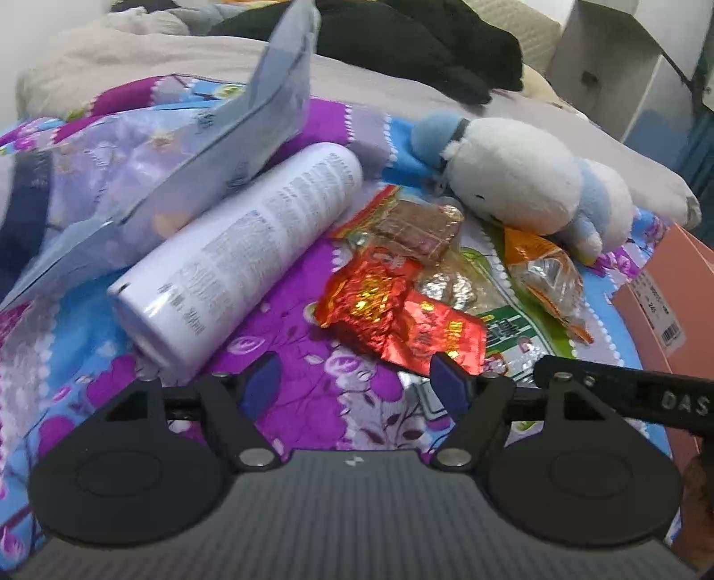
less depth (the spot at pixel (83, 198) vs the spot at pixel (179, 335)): the spot at pixel (179, 335)
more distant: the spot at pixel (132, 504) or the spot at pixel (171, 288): the spot at pixel (171, 288)
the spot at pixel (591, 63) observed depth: 1.385 m
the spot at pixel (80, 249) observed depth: 0.111 m
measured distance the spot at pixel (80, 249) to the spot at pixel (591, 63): 2.470 m
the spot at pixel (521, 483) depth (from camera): 0.047 m
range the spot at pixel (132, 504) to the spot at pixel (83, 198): 0.191 m
